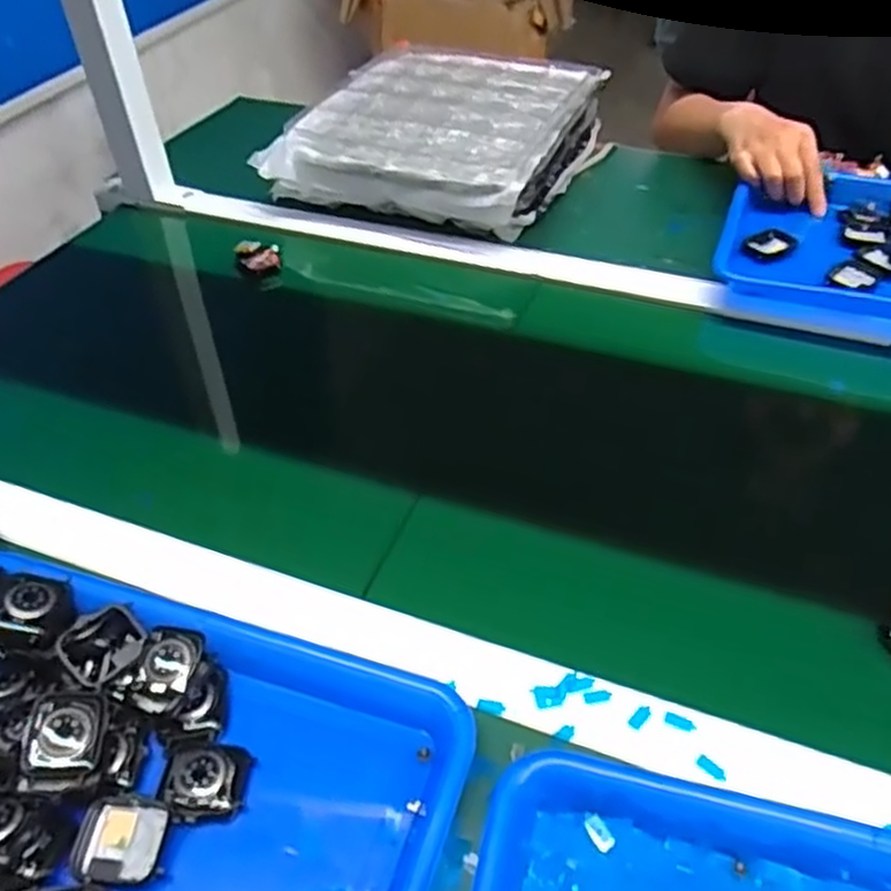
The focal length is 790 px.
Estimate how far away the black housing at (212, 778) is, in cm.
39.9
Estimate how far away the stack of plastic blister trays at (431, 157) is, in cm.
89.0
